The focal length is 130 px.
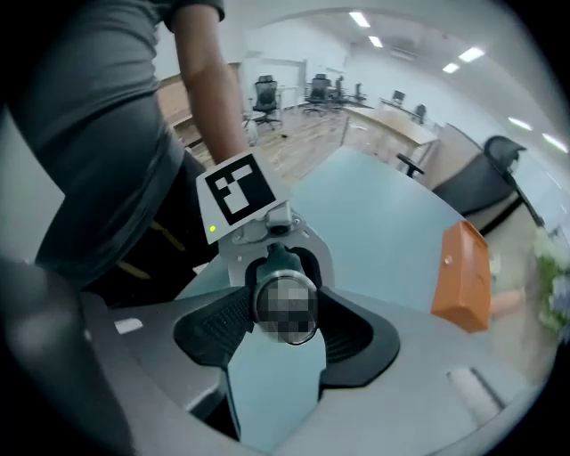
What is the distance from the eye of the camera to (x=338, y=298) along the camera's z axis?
0.07m

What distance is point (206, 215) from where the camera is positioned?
11.0cm

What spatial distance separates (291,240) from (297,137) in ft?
9.04

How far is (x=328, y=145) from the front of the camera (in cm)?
216.3

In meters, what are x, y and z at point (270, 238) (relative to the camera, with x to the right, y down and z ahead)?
(-0.017, 0.017, 0.145)

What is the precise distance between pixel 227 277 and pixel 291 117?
4229 mm

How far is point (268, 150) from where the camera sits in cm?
204.7

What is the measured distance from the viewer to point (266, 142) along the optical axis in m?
2.20

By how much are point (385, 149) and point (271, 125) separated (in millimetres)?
2587

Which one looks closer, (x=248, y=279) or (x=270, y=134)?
(x=248, y=279)

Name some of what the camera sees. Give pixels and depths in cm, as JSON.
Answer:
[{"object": "lid", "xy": [286, 306], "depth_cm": 8.2}]

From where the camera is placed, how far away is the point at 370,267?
22.8 cm

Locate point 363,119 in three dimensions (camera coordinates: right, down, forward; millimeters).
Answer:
(715, -950, 947)

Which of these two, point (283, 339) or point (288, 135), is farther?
point (288, 135)

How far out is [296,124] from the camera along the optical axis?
278.5 centimetres

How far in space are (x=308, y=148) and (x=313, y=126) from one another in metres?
1.22

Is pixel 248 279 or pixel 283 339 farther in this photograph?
pixel 248 279

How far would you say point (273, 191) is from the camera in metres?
0.12
